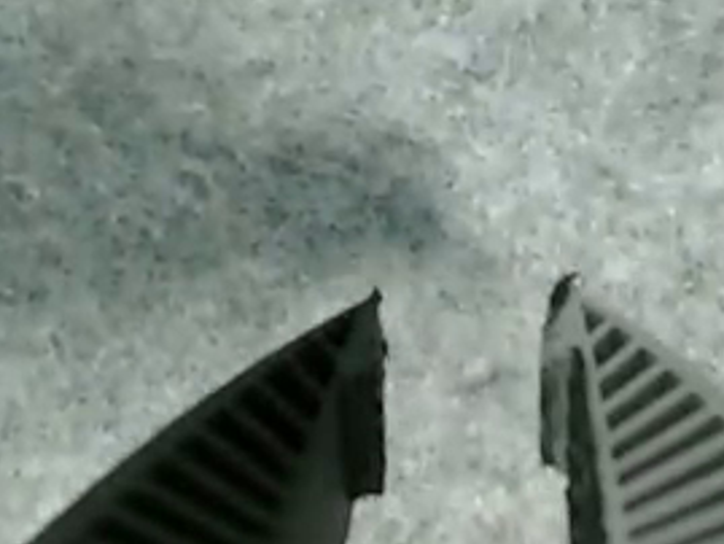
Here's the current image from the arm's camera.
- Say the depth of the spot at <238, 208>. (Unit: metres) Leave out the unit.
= 0.145
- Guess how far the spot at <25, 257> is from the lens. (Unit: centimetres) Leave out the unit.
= 15.1
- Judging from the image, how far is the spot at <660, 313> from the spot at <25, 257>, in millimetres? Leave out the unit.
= 76
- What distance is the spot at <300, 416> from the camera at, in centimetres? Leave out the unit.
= 11.3
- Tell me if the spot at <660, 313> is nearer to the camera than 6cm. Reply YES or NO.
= NO.
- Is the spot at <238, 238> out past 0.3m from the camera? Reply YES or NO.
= NO.
